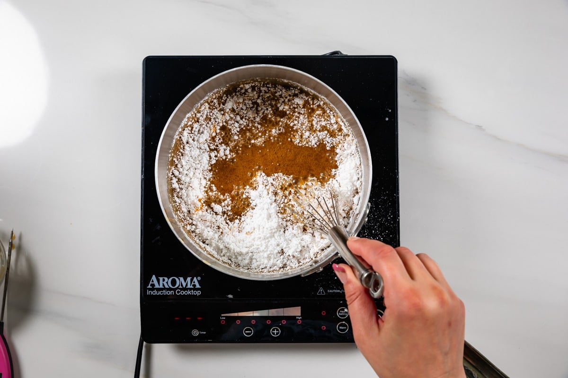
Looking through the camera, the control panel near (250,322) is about 55.9 cm away.
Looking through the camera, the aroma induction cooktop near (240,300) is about 55.5 cm away.
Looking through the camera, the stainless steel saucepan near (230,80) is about 55.7 cm away.
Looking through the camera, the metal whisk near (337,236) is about 45.1 cm away.
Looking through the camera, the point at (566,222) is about 61.6 cm away.
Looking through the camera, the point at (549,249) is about 61.4 cm away.
